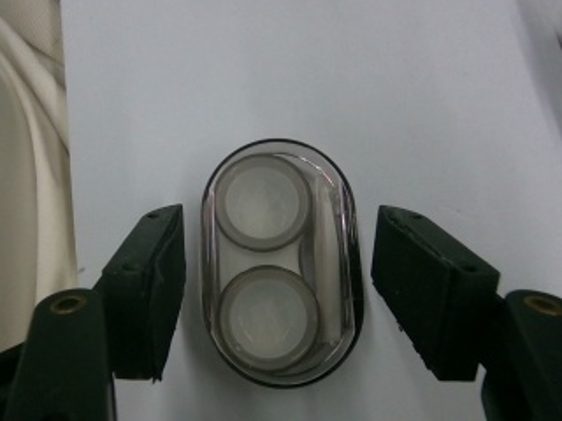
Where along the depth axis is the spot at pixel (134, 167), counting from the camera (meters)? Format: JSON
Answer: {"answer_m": 0.119}
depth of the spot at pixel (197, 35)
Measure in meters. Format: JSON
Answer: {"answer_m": 0.130}
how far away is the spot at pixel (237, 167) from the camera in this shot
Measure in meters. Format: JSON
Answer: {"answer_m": 0.101}
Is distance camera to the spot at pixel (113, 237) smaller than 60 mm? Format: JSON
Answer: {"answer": false}
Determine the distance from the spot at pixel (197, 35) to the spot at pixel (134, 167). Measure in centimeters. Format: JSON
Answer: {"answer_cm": 5.1}
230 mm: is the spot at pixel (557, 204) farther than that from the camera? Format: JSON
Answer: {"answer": false}
